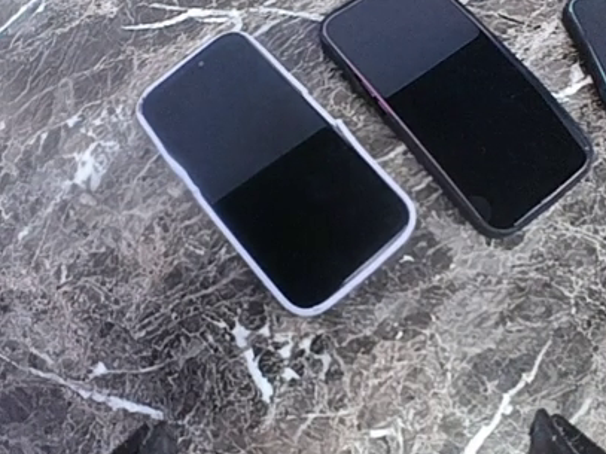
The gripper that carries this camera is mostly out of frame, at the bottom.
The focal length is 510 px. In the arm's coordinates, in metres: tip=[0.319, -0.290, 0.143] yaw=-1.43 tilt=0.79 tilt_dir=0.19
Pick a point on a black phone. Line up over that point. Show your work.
Black phone: pixel (501, 148)
Where the gripper would land: (368, 406)
Error right in the picture ≈ 0.067 m
Error up in the picture ≈ 0.117 m
Picture right, in the arm's axes = (cos(yaw), sin(yaw)) = (cos(-1.43), sin(-1.43)) = (0.140, -0.990)
Picture up, in the arm's axes = (-sin(yaw), cos(yaw)) = (0.990, 0.140)
Move = error right · picture right + error up · picture up = 0.067 · (0.140, -0.990) + 0.117 · (0.990, 0.140) = (0.125, -0.050) m
New position = tip + move = (0.319, -0.290) + (0.125, -0.050) = (0.444, -0.340) m
Distance to move = √(0.125² + (-0.050)²) = 0.135 m
Lined up before moving (within 0.02 m)? 0.135 ≥ 0.02, so no
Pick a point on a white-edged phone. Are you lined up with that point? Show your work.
White-edged phone: pixel (297, 194)
Where the gripper would land: (368, 406)
Error right in the picture ≈ -0.031 m
Error up in the picture ≈ 0.097 m
Picture right, in the arm's axes = (cos(yaw), sin(yaw)) = (cos(-1.43), sin(-1.43)) = (0.140, -0.990)
Picture up, in the arm's axes = (-sin(yaw), cos(yaw)) = (0.990, 0.140)
Move = error right · picture right + error up · picture up = -0.031 · (0.140, -0.990) + 0.097 · (0.990, 0.140) = (0.092, 0.044) m
New position = tip + move = (0.319, -0.290) + (0.092, 0.044) = (0.411, -0.246) m
Distance to move = √(0.092² + 0.044²) = 0.102 m
Lined up (within 0.02 m)? 0.102 ≥ 0.02, so no
